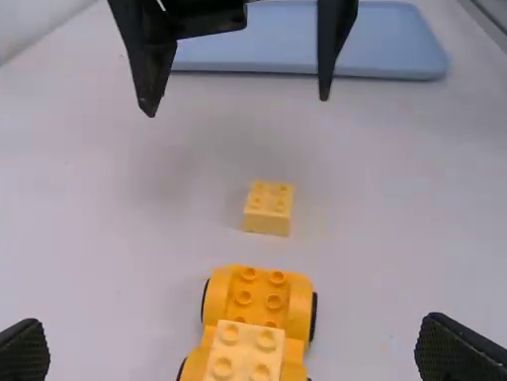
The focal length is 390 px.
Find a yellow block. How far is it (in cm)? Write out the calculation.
Position in the image: (270, 200)
Edge pixels: (265, 233), (271, 182)
Size in the image = sqrt((271 - 265)**2 + (233 - 182)**2) = 51 px
Actual size ~ 3.9 cm
Distance from the camera = focal length * actual size / size in the image = 390 * 3.9 / 51 = 29.8 cm
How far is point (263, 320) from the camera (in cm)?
20.1
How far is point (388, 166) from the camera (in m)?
0.327
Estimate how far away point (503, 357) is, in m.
0.069
